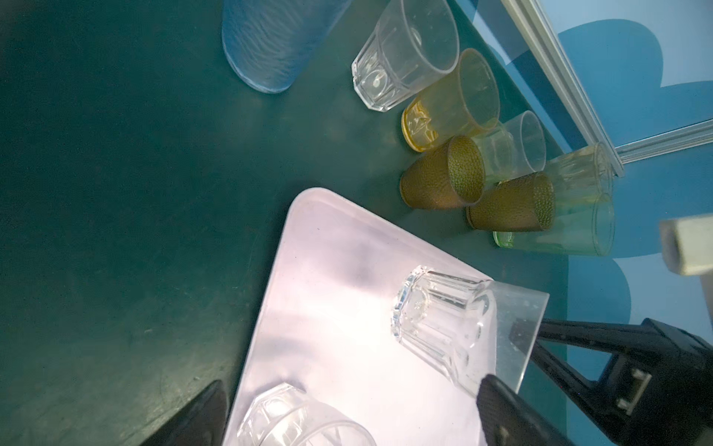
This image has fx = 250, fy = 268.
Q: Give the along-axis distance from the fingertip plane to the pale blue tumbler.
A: Estimated 14.7 centimeters.
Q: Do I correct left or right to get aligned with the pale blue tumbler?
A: From what I can see, left.
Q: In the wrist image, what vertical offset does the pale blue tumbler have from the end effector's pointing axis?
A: 13.1 centimeters up in the tool frame.
